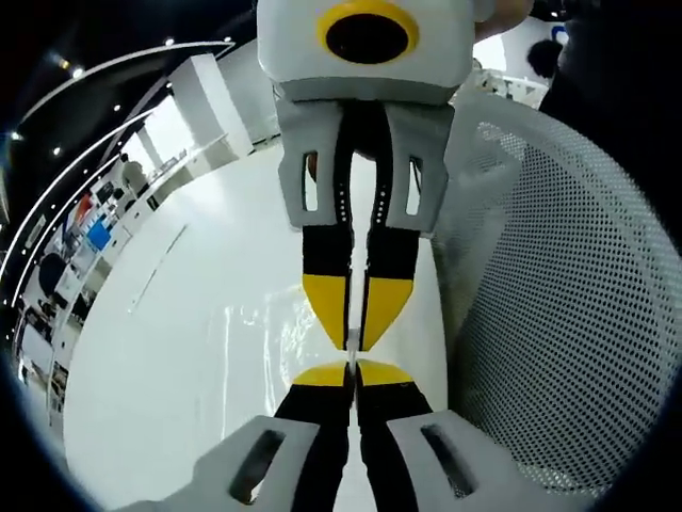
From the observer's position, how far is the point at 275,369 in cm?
19.1

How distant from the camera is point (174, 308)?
0.947 ft

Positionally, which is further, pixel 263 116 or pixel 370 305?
pixel 263 116

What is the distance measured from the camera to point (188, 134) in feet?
10.793

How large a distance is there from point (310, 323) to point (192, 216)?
0.554 meters

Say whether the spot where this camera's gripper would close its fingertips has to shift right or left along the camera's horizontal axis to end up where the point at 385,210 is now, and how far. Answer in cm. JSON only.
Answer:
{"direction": "right", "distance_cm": 2.0}

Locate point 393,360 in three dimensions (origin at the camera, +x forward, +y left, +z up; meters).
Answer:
(0.173, -0.039, -0.086)

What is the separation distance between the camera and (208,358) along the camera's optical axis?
0.212 metres

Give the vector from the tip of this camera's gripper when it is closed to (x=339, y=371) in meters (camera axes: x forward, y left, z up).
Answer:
(-0.030, 0.001, -0.002)

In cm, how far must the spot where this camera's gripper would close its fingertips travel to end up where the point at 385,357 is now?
7.2

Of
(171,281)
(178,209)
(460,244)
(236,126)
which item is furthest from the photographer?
(236,126)

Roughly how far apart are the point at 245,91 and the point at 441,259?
518.6 cm

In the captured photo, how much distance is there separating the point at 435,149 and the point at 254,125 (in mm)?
5231

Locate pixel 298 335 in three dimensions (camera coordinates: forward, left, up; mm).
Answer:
(212, 48, -78)

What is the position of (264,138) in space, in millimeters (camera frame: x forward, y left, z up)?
(4233, 1797, 2599)

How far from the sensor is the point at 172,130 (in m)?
3.099

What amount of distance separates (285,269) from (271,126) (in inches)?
193.89

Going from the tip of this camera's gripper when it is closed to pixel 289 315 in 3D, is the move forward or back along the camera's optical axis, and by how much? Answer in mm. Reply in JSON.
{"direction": "forward", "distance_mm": 107}

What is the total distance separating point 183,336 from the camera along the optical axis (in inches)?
9.60

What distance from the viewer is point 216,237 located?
0.398 m

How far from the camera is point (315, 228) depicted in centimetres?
10.5

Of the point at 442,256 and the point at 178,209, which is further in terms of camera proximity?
the point at 178,209

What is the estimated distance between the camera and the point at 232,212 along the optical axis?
0.451 m

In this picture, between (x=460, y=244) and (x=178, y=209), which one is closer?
(x=460, y=244)

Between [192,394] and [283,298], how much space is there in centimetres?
17.2

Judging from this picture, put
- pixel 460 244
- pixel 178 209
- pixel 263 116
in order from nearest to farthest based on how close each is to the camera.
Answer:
pixel 460 244 → pixel 178 209 → pixel 263 116

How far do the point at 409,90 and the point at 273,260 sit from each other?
0.888 ft
